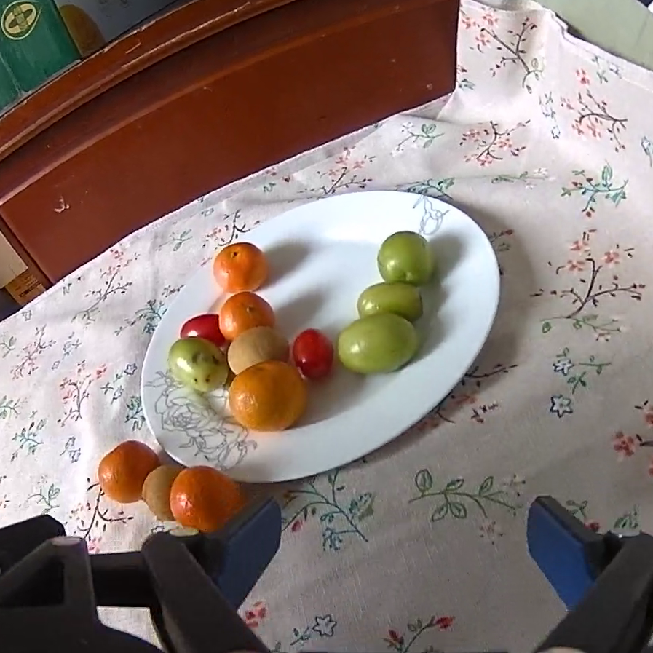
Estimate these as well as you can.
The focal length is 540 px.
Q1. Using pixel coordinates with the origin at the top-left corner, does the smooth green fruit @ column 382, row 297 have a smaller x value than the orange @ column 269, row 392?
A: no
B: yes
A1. A

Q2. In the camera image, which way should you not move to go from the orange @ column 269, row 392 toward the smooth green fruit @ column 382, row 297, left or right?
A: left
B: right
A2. A

